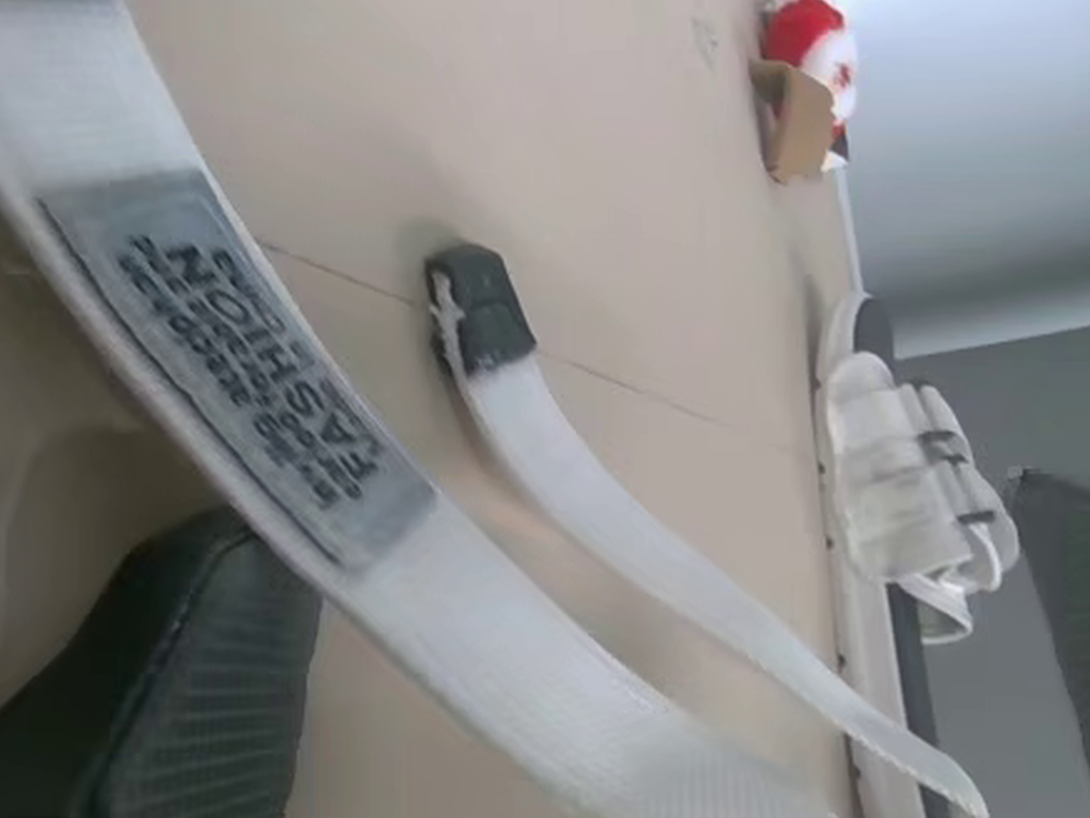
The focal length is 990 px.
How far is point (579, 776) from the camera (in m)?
0.094
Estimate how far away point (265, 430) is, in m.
0.079
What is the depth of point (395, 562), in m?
0.085
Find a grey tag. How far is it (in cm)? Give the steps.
Pixel: (158, 250)
Edge pixels: (112, 183), (381, 549)
Size in pixels = sqrt((381 - 112)^2 + (549 - 183)^2) = 454 px
True size: about 3.6 cm
Depth = focal length * true size / size in pixels = 990 * 3.6 / 454 = 7.9 cm
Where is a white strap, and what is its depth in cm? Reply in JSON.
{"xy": [43, 73], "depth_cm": 7.5}
